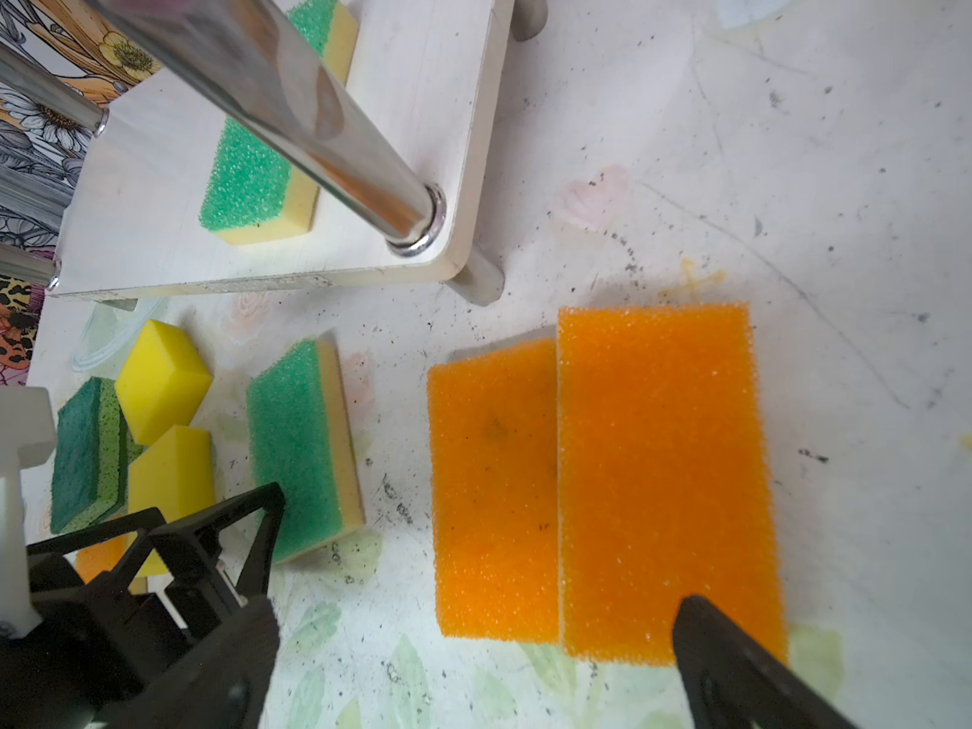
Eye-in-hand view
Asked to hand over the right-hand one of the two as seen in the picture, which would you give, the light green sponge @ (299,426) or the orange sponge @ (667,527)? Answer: the orange sponge
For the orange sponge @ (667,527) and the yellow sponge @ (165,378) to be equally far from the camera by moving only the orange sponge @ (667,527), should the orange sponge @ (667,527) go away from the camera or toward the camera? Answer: away from the camera
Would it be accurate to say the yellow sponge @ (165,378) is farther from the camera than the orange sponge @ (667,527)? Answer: yes
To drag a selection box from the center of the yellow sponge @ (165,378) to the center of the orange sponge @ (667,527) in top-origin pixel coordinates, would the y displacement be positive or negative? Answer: positive
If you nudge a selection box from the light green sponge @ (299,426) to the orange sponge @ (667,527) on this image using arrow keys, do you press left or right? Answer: right
